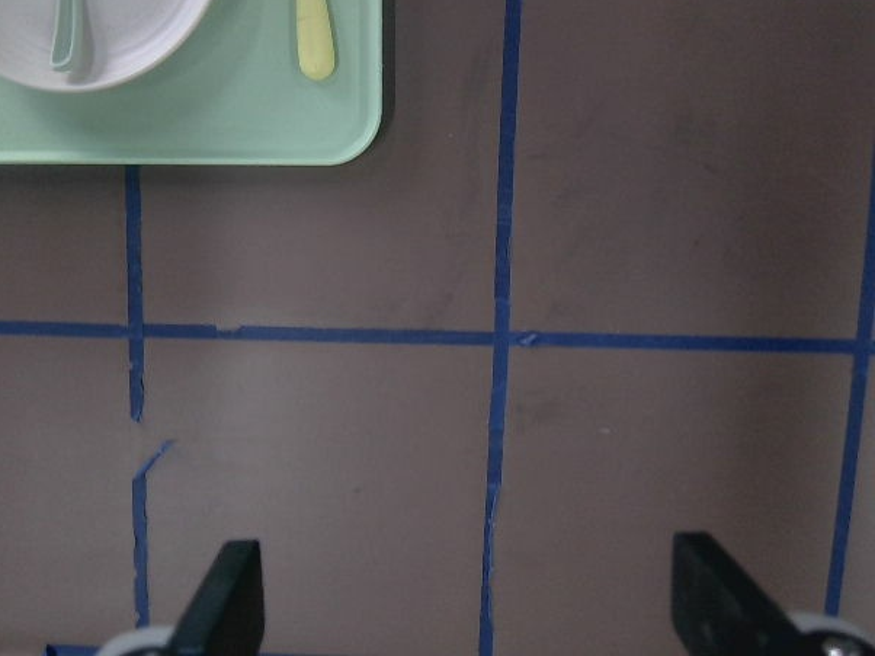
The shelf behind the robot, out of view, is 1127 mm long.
Estimate the straight-line distance from the gripper tips to the plate at (x=135, y=16).
0.394 metres.
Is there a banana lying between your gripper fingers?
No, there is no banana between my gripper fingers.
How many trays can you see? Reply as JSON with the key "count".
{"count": 1}
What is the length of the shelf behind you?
1127 mm
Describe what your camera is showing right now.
I'm looking down at a brownish surface marked with a grid of blue lines, some of them torn or broken. Part of a pale green tray is at the top left, with a whitish round dish and a yellow handle-like object on it. My two dark gripper fingers show at the bottom edge.
